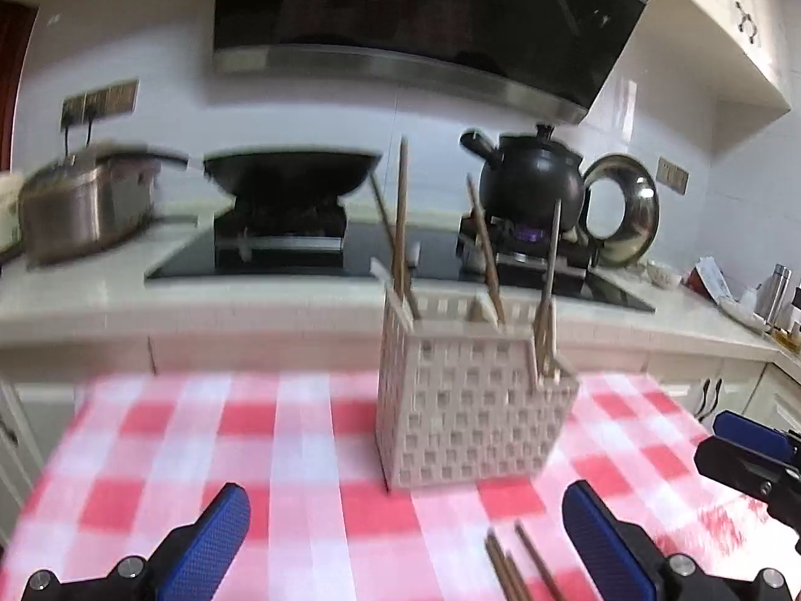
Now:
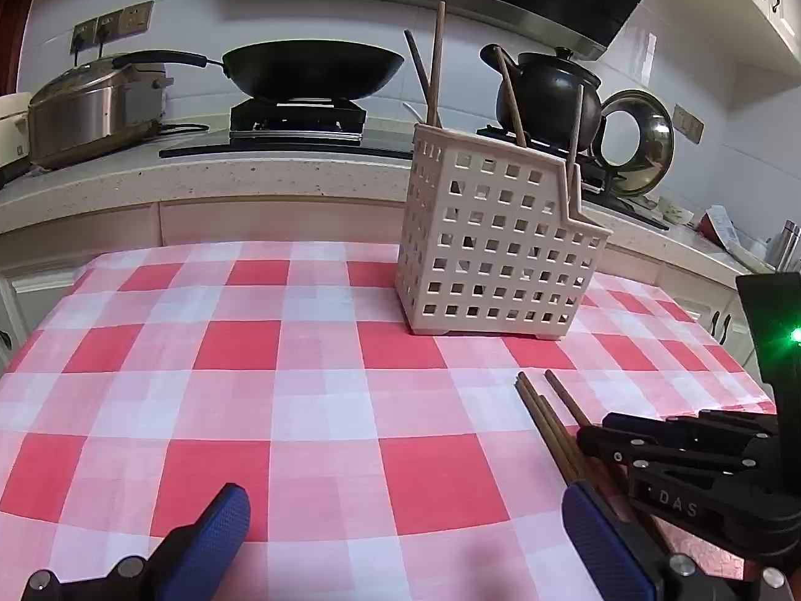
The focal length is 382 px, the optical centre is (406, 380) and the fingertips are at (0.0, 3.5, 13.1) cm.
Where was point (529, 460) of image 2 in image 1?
out of view
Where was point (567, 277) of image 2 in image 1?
[538, 428]
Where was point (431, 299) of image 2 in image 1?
[405, 466]
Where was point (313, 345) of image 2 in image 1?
[301, 514]
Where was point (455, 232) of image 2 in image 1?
[423, 412]
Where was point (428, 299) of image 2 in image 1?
[403, 466]
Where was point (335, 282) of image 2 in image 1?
[319, 429]
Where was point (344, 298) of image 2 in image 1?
[328, 452]
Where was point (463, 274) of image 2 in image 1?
[434, 445]
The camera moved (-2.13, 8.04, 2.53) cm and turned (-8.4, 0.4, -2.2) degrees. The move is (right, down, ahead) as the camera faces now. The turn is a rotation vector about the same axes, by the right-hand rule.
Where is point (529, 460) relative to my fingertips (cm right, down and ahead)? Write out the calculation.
In image 1: out of view, so can't triangulate
Depth by eye ≈ 20.4 cm
Right of the camera ≈ 6.9 cm
Down from the camera ≈ 4.5 cm
Offset = (right, down, depth) - fingertips = (6.9, 4.5, 20.4) - (0.0, 3.5, 13.1) = (6.9, 1.0, 7.3) cm
Between the fingers? no
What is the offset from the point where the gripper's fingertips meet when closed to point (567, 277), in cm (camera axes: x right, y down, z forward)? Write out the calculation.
In image 1: (538, 428)
Lens distortion: too large to triangulate
Depth by eye ≈ 27.0 cm
Right of the camera ≈ 12.5 cm
Down from the camera ≈ -8.0 cm
Offset = (right, down, depth) - fingertips = (12.5, -8.0, 27.0) - (0.0, 3.5, 13.1) = (12.5, -11.5, 13.9) cm
Between the fingers? no
